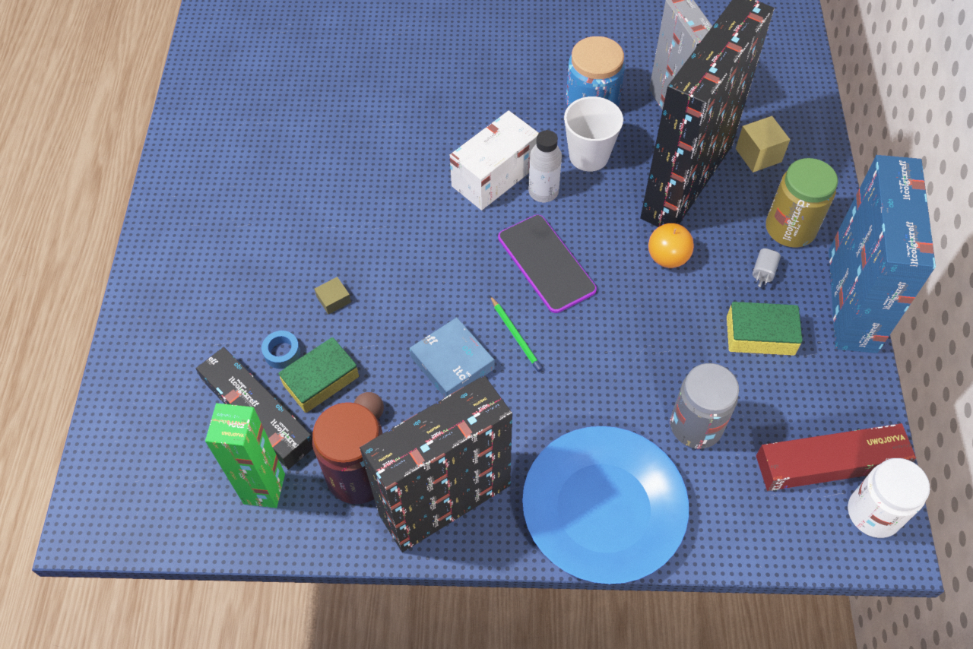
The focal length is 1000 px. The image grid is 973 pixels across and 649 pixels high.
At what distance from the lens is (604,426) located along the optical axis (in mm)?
1276

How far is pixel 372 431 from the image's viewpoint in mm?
1156

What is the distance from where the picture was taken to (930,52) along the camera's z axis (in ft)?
5.34

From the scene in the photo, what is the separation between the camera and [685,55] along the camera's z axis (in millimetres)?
1448

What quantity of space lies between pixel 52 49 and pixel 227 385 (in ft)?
6.19

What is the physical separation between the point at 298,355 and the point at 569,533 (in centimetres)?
43.7

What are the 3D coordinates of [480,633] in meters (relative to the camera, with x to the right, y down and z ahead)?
(-0.011, 0.598, 1.929)

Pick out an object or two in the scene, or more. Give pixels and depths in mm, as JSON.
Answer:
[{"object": "charger", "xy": [766, 266], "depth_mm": 1396}]

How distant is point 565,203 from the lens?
1490 millimetres

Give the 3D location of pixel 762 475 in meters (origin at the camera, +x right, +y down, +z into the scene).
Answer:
(0.350, 0.191, 1.262)

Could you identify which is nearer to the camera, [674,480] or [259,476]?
[259,476]

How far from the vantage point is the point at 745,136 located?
1.50m

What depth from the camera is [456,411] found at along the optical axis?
1079 millimetres

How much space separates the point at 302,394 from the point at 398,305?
198 millimetres

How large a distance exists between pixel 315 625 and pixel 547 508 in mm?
889

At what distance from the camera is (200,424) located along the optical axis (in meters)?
1.31

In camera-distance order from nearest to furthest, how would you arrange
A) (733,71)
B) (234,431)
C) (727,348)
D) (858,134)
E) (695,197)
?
(234,431), (733,71), (727,348), (695,197), (858,134)

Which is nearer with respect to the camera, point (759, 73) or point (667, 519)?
point (667, 519)
